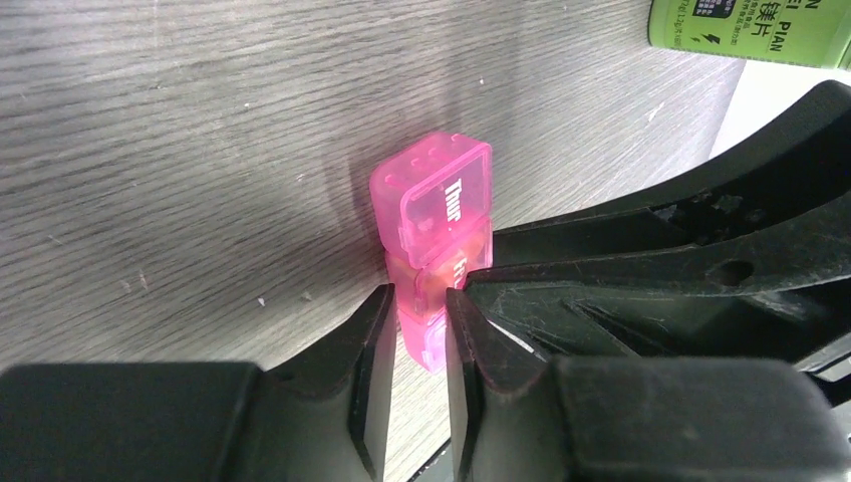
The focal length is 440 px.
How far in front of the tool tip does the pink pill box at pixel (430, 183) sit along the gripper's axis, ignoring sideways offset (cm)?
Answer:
0.8 cm
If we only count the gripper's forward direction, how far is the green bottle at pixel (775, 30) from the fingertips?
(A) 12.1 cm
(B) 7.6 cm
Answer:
(A)
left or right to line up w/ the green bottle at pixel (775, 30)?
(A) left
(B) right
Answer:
(B)
